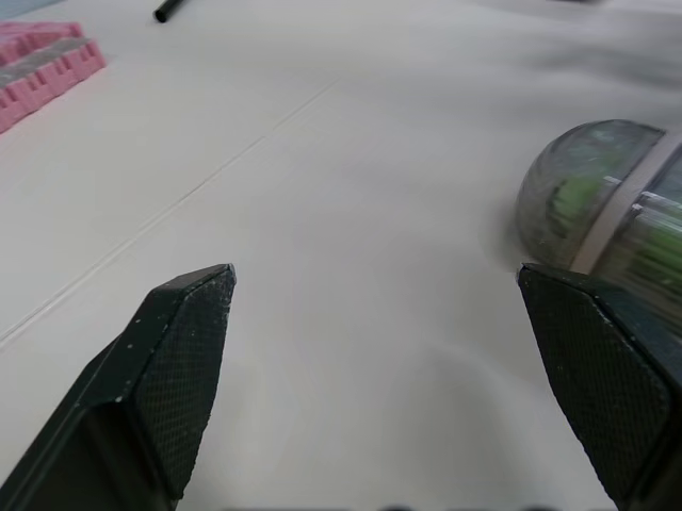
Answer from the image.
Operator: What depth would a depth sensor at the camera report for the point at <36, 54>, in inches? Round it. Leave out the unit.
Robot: 13
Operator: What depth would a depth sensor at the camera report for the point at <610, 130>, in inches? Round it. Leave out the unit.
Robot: 6
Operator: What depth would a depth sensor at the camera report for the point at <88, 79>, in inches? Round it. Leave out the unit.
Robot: 14
